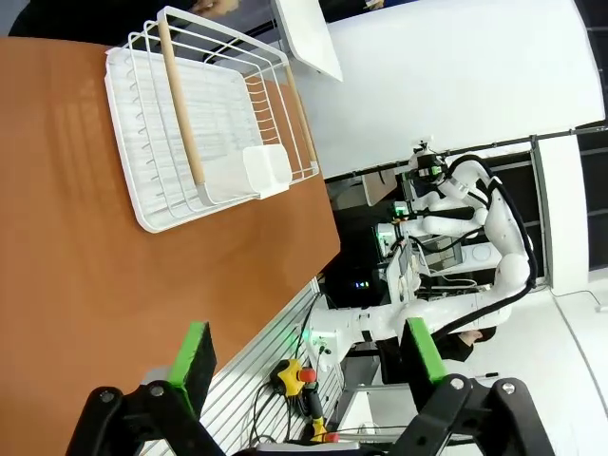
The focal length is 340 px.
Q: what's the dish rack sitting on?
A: it's sitting on a brown tabletop.
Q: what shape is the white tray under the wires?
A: a rectangle with rounded corners
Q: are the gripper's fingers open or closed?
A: they're open, with a wide gap between them.
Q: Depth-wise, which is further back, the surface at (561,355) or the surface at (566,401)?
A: The surface at (561,355)
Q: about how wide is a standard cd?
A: a standard cd is about 12 centimetres across.
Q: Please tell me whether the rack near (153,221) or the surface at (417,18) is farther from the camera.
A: The surface at (417,18)
